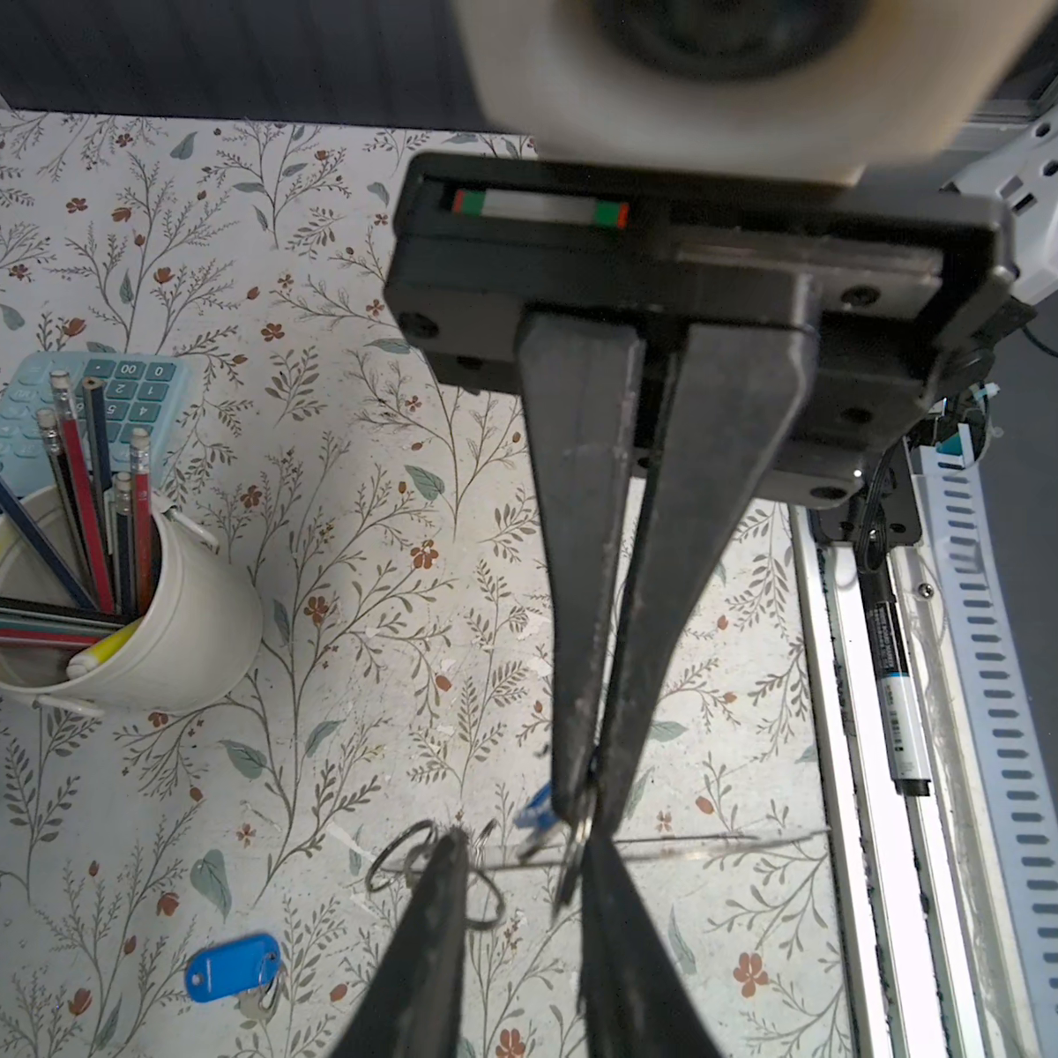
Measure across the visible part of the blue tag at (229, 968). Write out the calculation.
Actual size ≈ 5.1 cm
Opposite edges: (185, 981), (280, 955)
Size in pixels = √((280 − 185)² + (981 − 955)²) = 98 px
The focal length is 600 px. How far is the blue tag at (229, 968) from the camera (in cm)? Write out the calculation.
Depth = focal length × actual size / size in pixels = 600 × 5.1 / 98 = 31.2 cm
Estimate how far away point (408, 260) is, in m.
0.10
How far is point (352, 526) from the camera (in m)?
0.40
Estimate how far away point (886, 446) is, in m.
0.13
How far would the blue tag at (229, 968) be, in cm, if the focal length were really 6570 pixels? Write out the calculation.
Depth = focal length × actual size / size in pixels = 6570 × 5.1 / 98 = 341.9 cm
